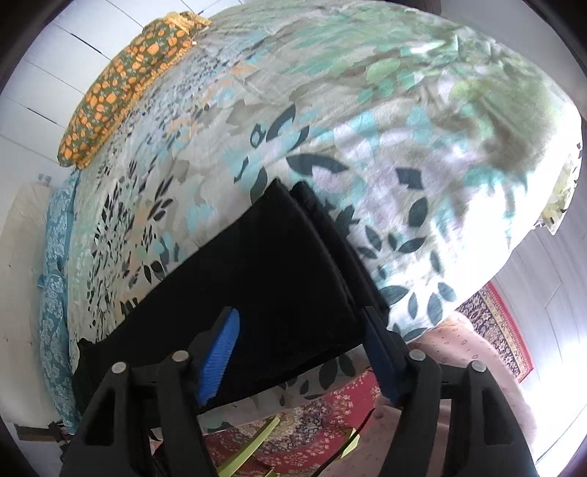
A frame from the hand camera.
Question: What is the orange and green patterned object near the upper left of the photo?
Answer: It appears to be a pillow with an orange and green pattern.

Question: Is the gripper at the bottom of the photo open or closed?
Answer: It is open.

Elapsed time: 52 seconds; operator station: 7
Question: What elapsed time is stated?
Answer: 52 seconds

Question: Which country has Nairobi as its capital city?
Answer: Kenya

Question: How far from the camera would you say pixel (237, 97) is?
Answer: 29.2 centimetres

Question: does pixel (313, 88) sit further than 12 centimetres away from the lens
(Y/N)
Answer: Y

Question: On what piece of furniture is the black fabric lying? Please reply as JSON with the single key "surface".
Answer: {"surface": "bed"}

